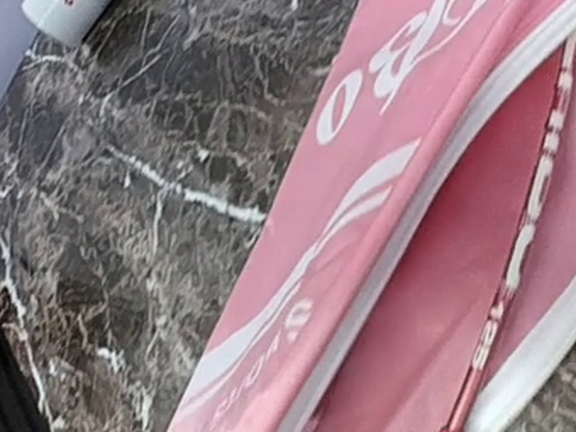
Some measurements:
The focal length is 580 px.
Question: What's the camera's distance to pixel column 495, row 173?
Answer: 21.9 centimetres

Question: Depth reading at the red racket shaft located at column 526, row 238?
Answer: 19.8 centimetres

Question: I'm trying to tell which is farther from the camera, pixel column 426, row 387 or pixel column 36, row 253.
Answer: pixel column 36, row 253

